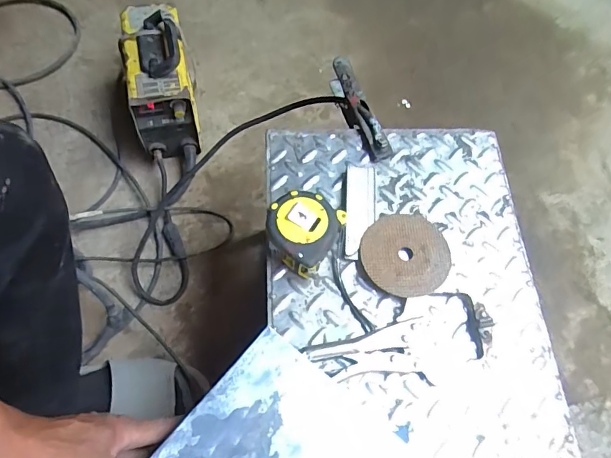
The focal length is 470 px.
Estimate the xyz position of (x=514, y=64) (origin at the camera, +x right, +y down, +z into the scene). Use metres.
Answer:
(0.481, -0.378, 1.085)

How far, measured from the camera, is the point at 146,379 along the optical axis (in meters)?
0.708

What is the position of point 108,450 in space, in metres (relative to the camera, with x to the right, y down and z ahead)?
(-0.146, 0.165, 0.350)

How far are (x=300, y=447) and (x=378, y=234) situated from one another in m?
0.243

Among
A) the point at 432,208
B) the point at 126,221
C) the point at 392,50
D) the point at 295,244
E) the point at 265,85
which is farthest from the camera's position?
the point at 392,50

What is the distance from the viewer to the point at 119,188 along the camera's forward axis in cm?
87.8

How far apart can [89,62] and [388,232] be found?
836 mm

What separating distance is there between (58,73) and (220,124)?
360mm

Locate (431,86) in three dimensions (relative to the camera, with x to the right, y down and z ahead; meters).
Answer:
(0.283, -0.321, 1.061)

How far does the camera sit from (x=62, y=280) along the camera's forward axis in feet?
1.629

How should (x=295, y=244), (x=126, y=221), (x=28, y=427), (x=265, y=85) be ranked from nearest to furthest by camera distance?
(x=28, y=427) < (x=295, y=244) < (x=126, y=221) < (x=265, y=85)

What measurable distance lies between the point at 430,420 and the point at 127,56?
0.727 m

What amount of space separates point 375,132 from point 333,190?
0.090 metres

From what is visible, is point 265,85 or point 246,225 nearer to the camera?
point 246,225

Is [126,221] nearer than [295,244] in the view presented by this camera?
No

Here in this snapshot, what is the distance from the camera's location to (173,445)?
0.380 meters

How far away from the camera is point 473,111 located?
1.018m

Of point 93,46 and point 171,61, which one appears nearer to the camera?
point 171,61

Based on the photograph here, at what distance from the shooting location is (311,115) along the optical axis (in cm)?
97.1

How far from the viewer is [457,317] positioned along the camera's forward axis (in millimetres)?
509

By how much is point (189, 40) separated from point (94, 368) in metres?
0.737

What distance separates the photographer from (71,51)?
40.83 inches

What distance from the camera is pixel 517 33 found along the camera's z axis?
1131 mm
